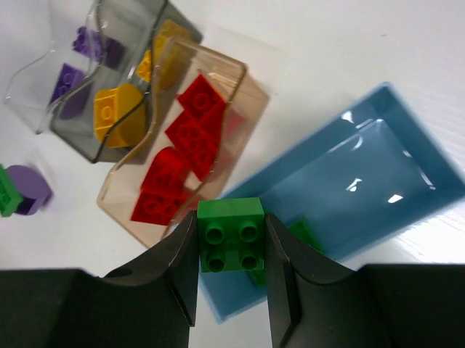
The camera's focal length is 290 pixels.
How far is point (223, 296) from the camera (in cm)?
20.2
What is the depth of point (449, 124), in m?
0.202
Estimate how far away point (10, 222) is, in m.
0.414
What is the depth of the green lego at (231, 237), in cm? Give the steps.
Physical span: about 3.4 cm
Opposite edges: (229, 199), (233, 269)
Span in the image = sqrt((233 - 229)^2 + (269 - 199)^2) = 70 px
Depth = focal length * physical span / span in the image = 290 * 3.4 / 70 = 14.1 cm
